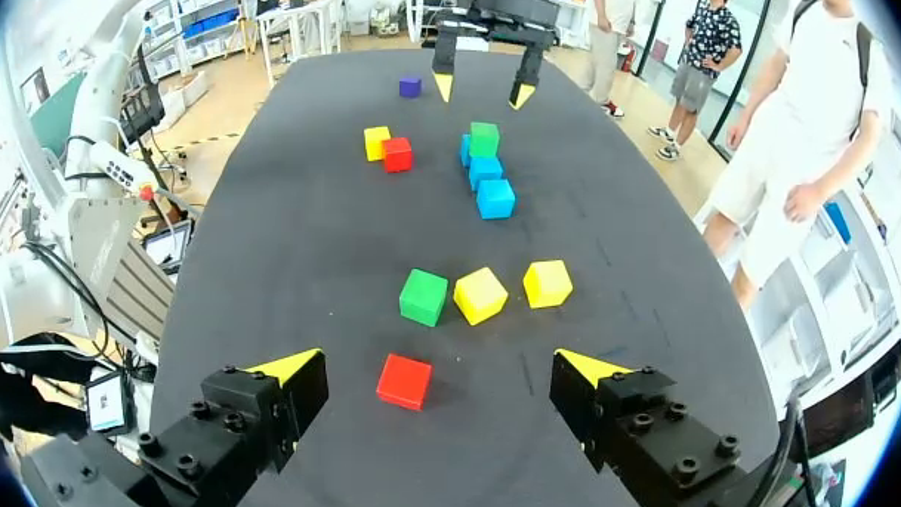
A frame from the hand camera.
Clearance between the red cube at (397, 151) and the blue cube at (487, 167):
2.6 inches
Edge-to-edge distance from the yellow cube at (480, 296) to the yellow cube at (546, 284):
1.2 inches
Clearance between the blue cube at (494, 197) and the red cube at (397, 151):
3.4 inches
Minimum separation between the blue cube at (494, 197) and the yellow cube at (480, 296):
3.3 inches
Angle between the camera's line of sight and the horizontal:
53 degrees
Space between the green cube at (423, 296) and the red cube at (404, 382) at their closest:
1.5 inches
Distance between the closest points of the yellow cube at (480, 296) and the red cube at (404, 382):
2.2 inches
